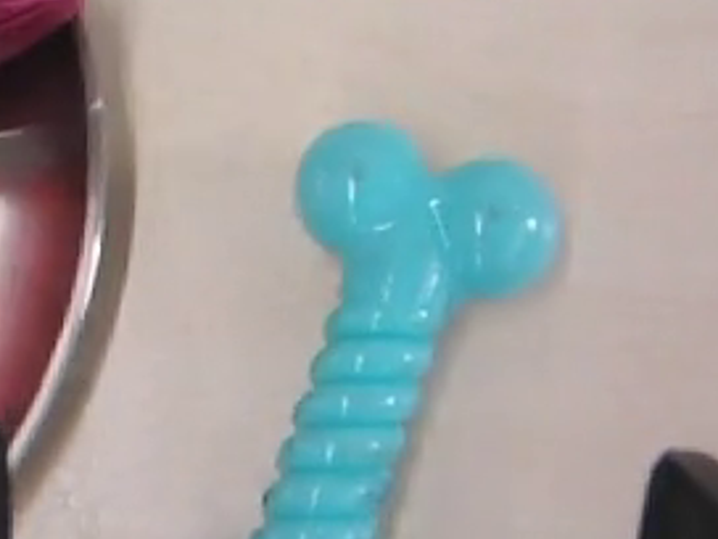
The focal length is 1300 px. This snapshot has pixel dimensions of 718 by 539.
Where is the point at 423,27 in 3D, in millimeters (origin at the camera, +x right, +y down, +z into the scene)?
(16, -58, 310)

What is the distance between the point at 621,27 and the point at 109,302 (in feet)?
0.448

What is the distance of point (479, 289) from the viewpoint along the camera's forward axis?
284mm

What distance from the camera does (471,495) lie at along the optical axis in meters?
0.290

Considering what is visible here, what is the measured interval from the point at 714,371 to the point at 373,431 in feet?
0.261

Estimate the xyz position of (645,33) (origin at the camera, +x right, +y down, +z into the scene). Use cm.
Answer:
(6.7, -5.6, 30.8)

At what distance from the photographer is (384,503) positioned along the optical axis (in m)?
0.290

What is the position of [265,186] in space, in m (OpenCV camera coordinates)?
(-0.022, -0.020, 0.304)

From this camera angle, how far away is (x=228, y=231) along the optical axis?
11.91 inches

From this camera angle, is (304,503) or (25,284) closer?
(304,503)

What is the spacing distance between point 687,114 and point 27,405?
164 millimetres

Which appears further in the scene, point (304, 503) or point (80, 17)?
point (80, 17)

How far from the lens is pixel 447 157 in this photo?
0.304 metres

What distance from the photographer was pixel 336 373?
27.1 centimetres

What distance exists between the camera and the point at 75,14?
0.292m

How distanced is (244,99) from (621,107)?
8.9 centimetres

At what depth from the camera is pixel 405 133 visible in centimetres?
28.3

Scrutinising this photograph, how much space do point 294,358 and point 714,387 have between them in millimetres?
93

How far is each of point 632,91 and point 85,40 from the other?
0.418 ft

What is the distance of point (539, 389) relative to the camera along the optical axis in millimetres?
294
